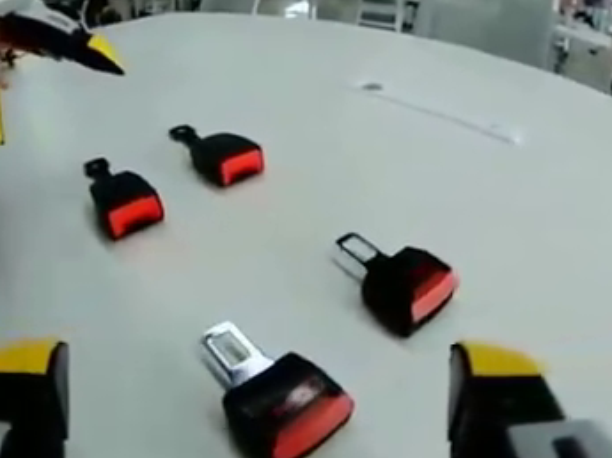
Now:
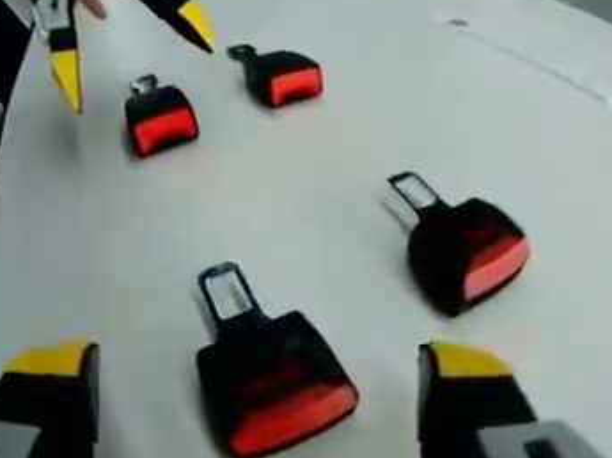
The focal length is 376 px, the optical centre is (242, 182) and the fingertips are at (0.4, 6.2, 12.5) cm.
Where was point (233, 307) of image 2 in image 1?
[237, 358]
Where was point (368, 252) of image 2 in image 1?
[328, 300]
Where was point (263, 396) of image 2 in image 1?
[284, 416]
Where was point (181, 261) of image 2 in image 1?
[176, 328]
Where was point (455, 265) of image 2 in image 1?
[402, 298]
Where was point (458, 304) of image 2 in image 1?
[409, 327]
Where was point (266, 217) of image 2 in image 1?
[240, 282]
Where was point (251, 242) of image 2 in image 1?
[233, 304]
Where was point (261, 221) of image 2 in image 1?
[237, 286]
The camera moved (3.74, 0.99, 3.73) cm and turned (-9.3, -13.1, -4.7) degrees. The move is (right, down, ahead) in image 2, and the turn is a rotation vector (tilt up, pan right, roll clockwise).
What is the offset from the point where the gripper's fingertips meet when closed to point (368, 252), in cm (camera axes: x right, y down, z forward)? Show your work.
Match in image 1: (328, 300)
Lens distortion: small
Without the rotation = (328, 300) rotated by (9.3, 13.1, 4.7) degrees = (411, 252)
Parallax in x = 411 − 368 = 43 px
Pixels from centre = 411 − 242 = 169 px
Depth = (focal length × move right − pixels from centre × move ahead) ÷ parallax = (376 × 3.74 − 169 × 3.73) ÷ 43 = (1406.24 − 630.37) ÷ 43 = 775.87 ÷ 43 = 18.0 cm
Right of the camera ≈ 6.4 cm
Down from the camera ≈ 3.6 cm
From the fingertips = (right, down, depth) − fingertips = (6.4, 3.6, 18.0) − (0.4, 6.2, 12.5) = (6.0, -2.6, 5.5) cm
Would closing now pinch that exact spot? no
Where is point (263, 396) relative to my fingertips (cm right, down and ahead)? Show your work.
Match in image 1: (284, 416)
Lens distortion: large, but it mostly cancels out here
Without the rotation = (284, 416) rotated by (9.3, 13.1, 4.7) degrees = (351, 353)
Parallax in x = 351 − 263 = 88 px
Pixels from centre = 351 − 242 = 109 px
Depth = (focal length × move right − pixels from centre × move ahead) ÷ parallax = (376 × 3.74 − 109 × 3.73) ÷ 88 = (1406.24 − 406.57) ÷ 88 = 999.67 ÷ 88 = 11.4 cm
Right of the camera ≈ 0.7 cm
Down from the camera ≈ 7.3 cm
From the fingertips = (right, down, depth) − fingertips = (0.7, 7.3, 11.4) − (0.4, 6.2, 12.5) = (0.3, 1.1, -1.1) cm
Would closing now pinch that exact spot? maybe
